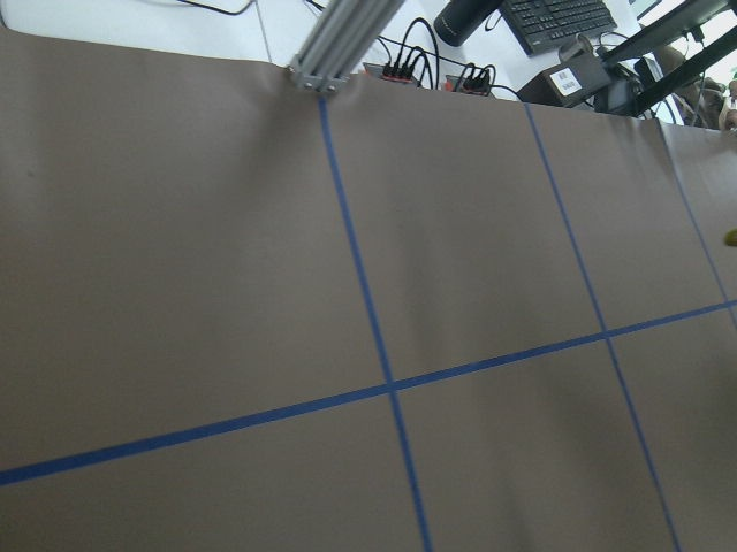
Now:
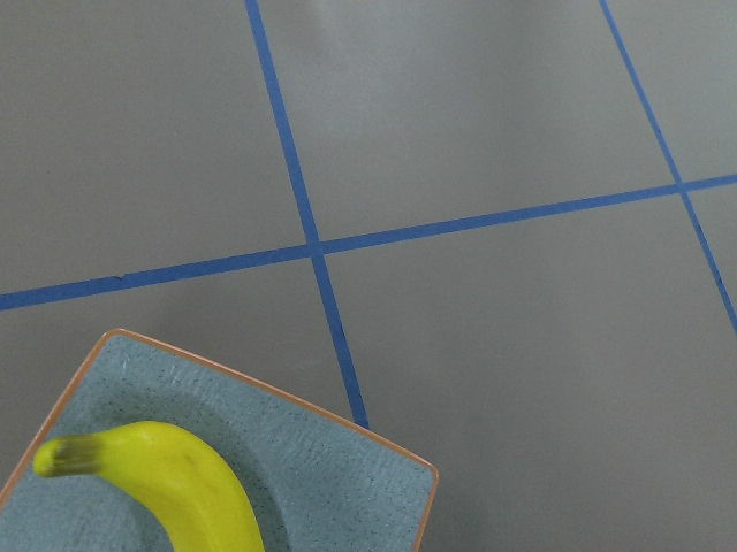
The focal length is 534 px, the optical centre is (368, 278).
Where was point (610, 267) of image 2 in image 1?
[294, 485]
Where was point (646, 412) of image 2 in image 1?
out of view
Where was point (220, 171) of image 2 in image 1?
out of view
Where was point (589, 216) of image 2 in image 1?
[278, 430]
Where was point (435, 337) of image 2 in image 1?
out of view
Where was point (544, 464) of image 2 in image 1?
out of view
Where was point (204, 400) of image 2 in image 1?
out of view
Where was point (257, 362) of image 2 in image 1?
out of view
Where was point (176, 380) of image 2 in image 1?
out of view
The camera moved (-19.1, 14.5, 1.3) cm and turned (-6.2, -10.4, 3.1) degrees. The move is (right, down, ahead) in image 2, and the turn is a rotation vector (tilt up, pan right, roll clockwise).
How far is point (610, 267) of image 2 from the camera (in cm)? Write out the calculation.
Match in image 1: (294, 485)
Lens distortion: small
Without the rotation = (294, 485) rotated by (6.2, 10.4, -3.1) degrees = (402, 421)
Shift in x = 402 - 610 = -208 px
Pixels from centre = 402 - 368 = 34 px
Depth = (focal length * move right - pixels from centre * move ahead) / shift = (534 * (-19.1) - 34 * 1.3) / (-208) = (-10199.4 - 44.2) / (-208) = -10243.6 / (-208) = 49.2 cm
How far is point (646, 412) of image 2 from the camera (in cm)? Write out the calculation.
Match in image 1: out of view, so can't triangulate
Depth ~ 46.2 cm
